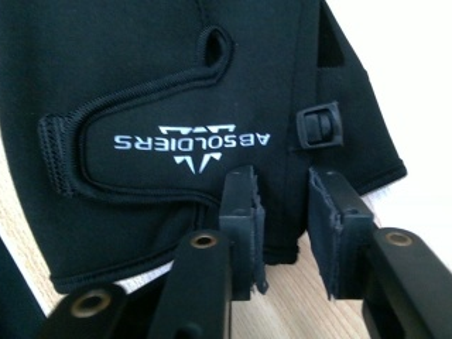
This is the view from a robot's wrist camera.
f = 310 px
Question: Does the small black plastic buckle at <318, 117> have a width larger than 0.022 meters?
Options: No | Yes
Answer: No

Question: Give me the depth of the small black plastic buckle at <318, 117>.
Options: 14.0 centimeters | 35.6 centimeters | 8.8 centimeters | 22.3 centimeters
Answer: 8.8 centimeters

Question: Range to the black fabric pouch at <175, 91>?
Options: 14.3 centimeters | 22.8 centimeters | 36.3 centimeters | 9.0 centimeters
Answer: 9.0 centimeters

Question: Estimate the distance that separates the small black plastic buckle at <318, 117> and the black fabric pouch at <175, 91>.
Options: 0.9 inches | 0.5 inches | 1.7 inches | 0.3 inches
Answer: 1.7 inches

